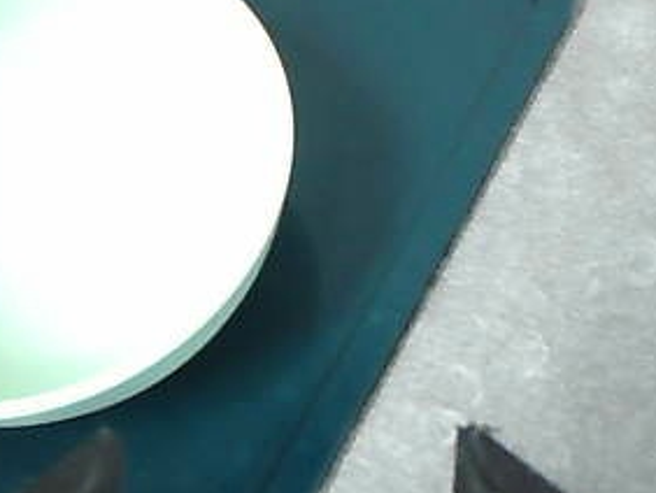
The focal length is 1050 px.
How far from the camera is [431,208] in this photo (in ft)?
0.966

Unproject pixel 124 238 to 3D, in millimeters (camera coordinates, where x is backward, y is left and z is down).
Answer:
(-289, 57, -2)

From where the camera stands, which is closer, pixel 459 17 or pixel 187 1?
pixel 187 1

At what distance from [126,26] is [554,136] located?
12.7 centimetres

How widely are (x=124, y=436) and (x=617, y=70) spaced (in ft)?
0.585

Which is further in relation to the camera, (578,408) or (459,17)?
(459,17)

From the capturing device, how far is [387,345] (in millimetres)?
279

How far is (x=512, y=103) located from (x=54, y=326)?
144 mm

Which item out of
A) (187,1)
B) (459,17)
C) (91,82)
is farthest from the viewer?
(459,17)

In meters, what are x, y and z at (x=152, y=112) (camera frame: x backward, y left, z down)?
(-0.297, 0.050, -0.038)

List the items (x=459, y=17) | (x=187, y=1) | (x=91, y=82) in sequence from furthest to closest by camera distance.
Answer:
(x=459, y=17), (x=91, y=82), (x=187, y=1)

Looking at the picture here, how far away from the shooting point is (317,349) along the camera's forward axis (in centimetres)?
28.3

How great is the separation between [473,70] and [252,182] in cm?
9.2

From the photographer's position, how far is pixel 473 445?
4.75 inches

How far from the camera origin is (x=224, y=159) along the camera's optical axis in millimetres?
280

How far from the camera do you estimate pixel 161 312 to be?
276 millimetres

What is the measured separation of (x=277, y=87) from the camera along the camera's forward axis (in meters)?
0.245

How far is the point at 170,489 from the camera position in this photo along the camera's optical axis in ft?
0.885

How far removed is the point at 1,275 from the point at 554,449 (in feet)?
0.506

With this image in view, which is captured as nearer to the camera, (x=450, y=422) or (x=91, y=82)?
(x=450, y=422)

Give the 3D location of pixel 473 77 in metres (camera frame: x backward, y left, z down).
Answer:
(-0.314, -0.043, -0.050)

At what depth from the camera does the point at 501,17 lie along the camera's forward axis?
0.322 meters

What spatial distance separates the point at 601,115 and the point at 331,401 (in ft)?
0.387
